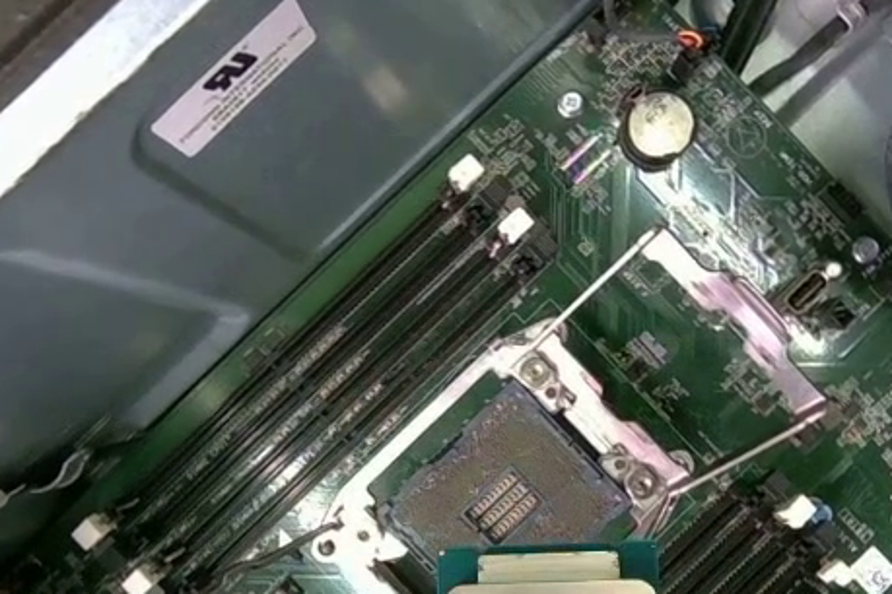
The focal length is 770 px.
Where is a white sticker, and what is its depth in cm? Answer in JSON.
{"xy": [230, 86], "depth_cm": 12.3}
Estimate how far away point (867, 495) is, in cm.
23.6
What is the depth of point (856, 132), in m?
0.249
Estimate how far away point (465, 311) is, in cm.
23.2
